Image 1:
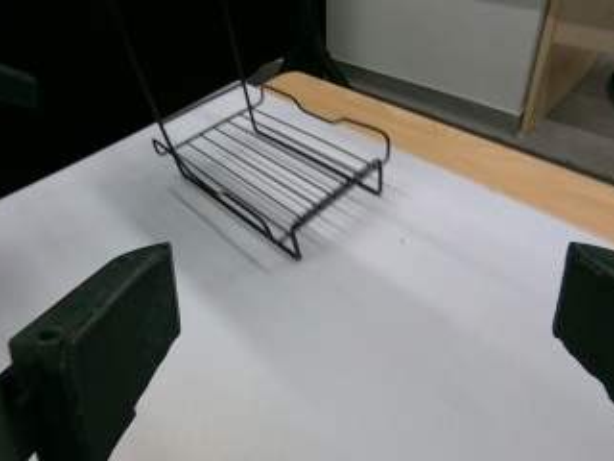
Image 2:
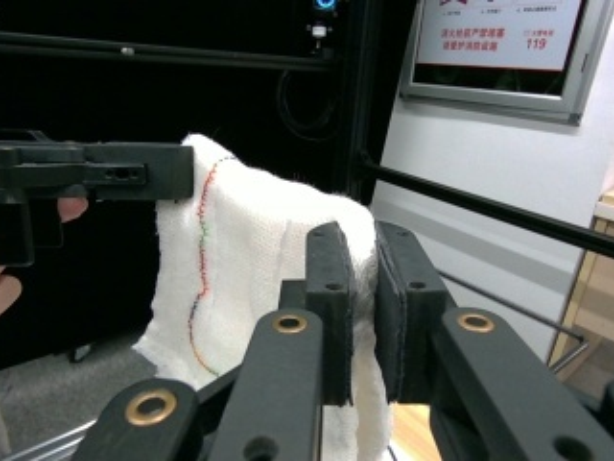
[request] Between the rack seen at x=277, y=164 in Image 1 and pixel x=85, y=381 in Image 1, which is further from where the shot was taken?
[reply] I think the rack seen at x=277, y=164 in Image 1.
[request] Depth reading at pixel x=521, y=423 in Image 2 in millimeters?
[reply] It's about 47mm away.
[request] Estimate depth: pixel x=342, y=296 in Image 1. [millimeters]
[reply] I'd say 323mm.
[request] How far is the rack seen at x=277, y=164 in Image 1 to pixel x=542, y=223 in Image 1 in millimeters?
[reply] Best guess: 267mm.
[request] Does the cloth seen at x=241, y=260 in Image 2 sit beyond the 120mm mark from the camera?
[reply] Yes.
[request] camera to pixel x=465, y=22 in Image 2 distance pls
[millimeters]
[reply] Maybe 1301mm.
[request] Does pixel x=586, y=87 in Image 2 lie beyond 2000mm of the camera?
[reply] No.
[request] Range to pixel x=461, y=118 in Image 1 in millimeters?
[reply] 1531mm or so.
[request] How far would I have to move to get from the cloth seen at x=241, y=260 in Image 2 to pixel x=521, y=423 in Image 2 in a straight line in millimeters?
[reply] 135mm or so.
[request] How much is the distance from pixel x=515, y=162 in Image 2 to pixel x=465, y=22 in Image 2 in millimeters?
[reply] Roughly 473mm in a straight line.
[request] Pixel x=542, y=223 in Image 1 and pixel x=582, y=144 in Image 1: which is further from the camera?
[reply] That's pixel x=582, y=144 in Image 1.
